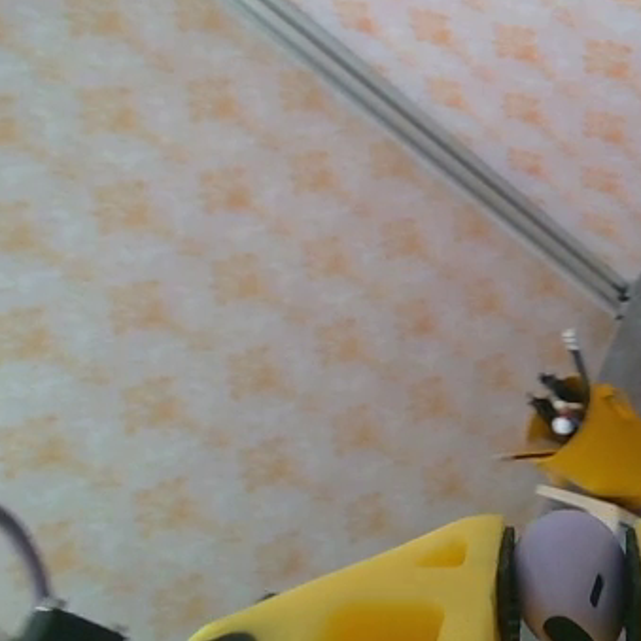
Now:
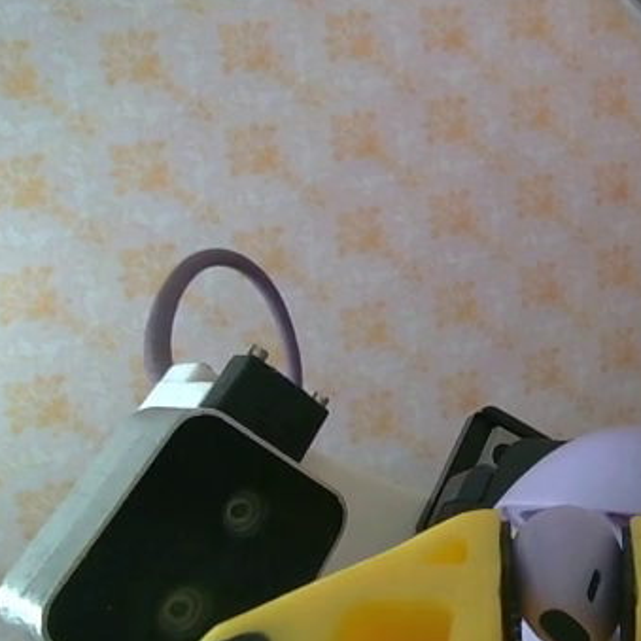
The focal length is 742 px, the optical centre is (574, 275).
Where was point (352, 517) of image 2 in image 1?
out of view
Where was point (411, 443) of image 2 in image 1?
hidden
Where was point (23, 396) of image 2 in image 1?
out of view
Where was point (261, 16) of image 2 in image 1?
[17, 195]
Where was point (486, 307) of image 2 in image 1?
[299, 462]
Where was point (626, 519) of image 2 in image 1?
moved
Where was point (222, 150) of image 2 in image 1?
out of view
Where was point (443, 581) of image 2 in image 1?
on the gripper
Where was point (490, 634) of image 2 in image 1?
on the gripper
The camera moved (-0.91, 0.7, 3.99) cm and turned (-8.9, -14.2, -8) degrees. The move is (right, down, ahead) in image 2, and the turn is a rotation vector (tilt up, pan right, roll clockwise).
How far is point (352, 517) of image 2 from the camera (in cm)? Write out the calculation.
Same point in image 1: out of view, so can't triangulate
Depth: about 15.7 cm
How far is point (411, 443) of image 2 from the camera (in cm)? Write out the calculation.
Same point in image 1: hidden, so can't triangulate
Depth: about 76.6 cm
